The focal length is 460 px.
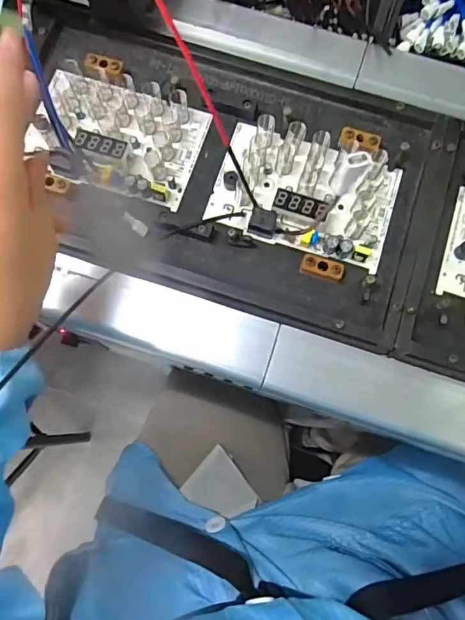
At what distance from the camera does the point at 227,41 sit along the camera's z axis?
0.383 meters

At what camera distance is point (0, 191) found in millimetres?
214

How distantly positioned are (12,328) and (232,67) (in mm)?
281

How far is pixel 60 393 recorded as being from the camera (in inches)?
42.27

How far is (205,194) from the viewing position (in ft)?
1.186

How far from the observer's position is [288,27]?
395 mm

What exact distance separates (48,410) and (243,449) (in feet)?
2.166

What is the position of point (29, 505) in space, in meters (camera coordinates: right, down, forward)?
(-0.439, 0.424, 1.003)

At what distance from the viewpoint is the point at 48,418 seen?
106.1 centimetres

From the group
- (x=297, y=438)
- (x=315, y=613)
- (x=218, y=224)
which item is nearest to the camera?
(x=315, y=613)

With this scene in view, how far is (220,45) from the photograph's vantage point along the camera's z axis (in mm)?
382

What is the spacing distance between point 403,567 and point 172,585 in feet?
0.756

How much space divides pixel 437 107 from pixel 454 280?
14.0 cm

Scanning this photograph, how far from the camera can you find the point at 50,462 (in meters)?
1.034

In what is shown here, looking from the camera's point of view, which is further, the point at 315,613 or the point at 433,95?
the point at 433,95

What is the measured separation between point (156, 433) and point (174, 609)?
26.5cm

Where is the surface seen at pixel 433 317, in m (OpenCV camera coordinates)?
(0.145, 0.005, 0.334)

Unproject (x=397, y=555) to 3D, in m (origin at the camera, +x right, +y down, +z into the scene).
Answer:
(0.162, 0.240, 0.455)

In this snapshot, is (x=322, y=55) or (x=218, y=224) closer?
(x=218, y=224)

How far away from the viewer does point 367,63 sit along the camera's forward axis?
0.382 metres

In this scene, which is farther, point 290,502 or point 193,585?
point 290,502

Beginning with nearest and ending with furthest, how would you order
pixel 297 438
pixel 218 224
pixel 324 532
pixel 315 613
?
pixel 315 613 < pixel 218 224 < pixel 324 532 < pixel 297 438

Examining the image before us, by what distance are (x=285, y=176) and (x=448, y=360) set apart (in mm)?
182
